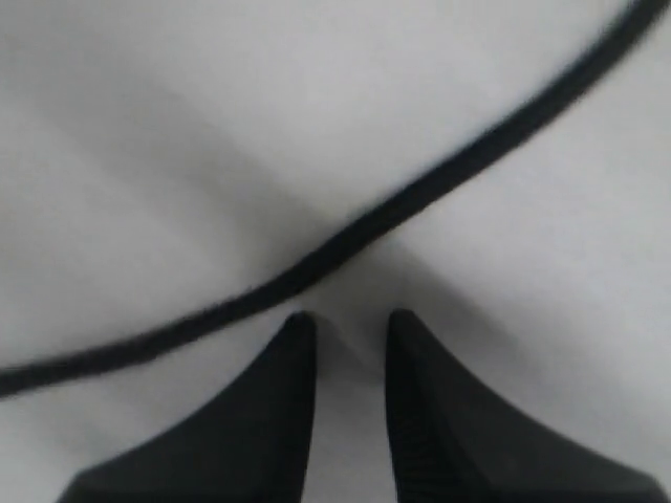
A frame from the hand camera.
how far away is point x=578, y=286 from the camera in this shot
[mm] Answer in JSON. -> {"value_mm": 122}
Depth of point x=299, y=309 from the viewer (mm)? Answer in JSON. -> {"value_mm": 127}
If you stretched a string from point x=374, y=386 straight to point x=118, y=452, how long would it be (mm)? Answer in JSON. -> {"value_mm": 68}
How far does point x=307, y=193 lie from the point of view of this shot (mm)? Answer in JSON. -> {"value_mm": 123}
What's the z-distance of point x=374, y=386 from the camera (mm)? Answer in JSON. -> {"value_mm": 128}
